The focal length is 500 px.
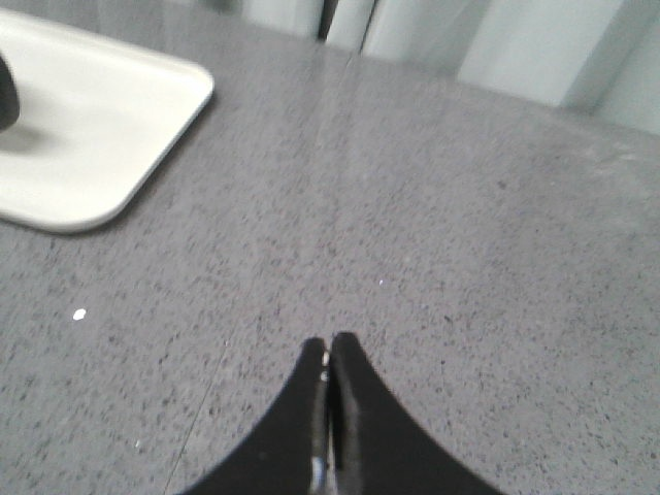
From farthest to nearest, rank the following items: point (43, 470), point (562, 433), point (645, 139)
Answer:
1. point (645, 139)
2. point (562, 433)
3. point (43, 470)

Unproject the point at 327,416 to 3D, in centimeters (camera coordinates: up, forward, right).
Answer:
(-3.0, 8.4, -0.1)

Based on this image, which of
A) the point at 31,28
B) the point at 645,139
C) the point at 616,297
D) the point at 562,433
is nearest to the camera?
the point at 562,433

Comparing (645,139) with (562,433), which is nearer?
(562,433)

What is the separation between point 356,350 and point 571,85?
1.805 feet

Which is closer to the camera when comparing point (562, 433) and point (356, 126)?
point (562, 433)

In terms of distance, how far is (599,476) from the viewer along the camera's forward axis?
252 mm

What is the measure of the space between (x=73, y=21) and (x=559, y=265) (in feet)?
1.658

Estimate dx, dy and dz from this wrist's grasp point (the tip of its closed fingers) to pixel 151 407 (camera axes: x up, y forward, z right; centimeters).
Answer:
(-4.8, 12.1, -8.6)

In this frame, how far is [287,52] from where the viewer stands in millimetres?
549

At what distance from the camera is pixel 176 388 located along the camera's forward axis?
0.811 feet

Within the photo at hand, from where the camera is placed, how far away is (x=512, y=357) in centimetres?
29.8

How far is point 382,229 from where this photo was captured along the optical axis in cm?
36.3

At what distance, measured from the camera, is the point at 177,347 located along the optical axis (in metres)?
0.263

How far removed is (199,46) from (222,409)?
0.402 metres

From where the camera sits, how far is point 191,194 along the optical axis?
35.3cm

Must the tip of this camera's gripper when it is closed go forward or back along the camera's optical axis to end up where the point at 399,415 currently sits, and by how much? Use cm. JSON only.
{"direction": "back", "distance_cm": 3.7}

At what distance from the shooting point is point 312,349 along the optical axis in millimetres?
106

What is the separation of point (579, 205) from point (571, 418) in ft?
0.705

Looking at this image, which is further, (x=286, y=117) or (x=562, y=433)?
(x=286, y=117)

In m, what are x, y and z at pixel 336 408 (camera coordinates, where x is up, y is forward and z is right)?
(-0.031, 0.090, 0.001)

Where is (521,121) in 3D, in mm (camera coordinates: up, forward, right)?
(120, 530, 196)

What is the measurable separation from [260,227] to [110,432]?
0.156 meters

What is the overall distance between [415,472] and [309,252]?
26.9cm

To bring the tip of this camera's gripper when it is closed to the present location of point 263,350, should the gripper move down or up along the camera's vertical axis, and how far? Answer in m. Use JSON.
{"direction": "down", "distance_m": 0.029}

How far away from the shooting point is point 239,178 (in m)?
0.375

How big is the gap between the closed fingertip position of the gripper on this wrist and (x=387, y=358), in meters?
0.171
